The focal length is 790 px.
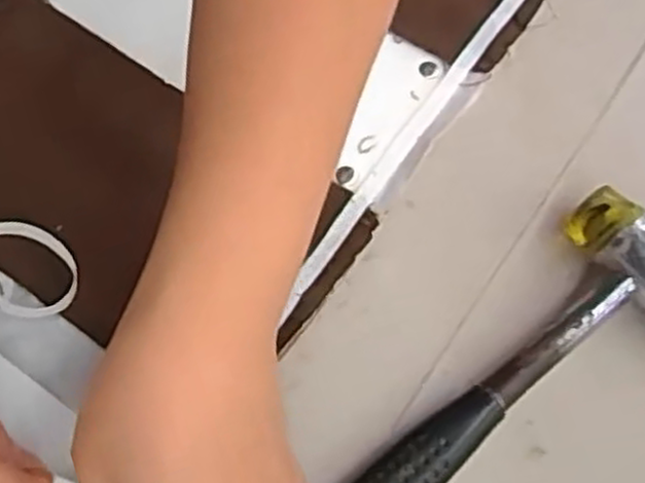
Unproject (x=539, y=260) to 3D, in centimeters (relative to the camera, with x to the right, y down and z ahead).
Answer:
(9.2, 0.8, 35.8)

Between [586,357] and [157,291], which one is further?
[586,357]

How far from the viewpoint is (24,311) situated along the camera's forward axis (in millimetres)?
311

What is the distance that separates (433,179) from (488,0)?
0.109 meters

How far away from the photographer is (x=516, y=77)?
0.395 m

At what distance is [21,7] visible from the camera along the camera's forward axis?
1.238ft

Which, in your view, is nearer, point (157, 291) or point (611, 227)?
point (157, 291)

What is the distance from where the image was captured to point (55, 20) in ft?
1.247

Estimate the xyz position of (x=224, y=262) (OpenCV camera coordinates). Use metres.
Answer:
(-0.028, 0.006, 0.220)

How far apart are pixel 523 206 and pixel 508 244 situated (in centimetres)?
2.1

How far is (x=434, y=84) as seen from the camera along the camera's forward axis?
386 mm

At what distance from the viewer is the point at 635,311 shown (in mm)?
346

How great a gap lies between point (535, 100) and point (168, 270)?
0.769ft

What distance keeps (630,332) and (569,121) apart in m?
0.104

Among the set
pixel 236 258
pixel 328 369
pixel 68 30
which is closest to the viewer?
pixel 236 258

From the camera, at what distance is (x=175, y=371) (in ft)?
0.734

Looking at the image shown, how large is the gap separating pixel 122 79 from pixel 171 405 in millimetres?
203

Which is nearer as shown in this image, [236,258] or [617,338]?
[236,258]

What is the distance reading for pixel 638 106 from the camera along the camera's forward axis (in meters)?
0.398

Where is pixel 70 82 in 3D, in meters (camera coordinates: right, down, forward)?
(-0.123, -0.078, 0.367)

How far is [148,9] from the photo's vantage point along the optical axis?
1.381 ft

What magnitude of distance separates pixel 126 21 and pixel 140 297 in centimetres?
24.4

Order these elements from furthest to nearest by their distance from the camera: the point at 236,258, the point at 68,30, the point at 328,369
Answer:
the point at 68,30, the point at 328,369, the point at 236,258
